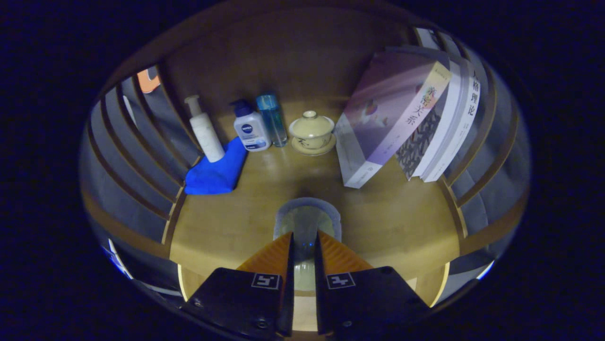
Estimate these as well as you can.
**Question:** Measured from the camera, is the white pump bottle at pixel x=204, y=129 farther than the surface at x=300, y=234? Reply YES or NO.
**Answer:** YES

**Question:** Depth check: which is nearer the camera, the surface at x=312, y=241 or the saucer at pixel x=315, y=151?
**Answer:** surface at x=312, y=241

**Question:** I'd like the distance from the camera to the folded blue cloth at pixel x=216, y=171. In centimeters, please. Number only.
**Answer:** 27.3

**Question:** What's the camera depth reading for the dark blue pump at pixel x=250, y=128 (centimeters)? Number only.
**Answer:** 27.2

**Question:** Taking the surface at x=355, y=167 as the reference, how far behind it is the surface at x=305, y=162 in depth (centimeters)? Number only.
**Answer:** 8.1

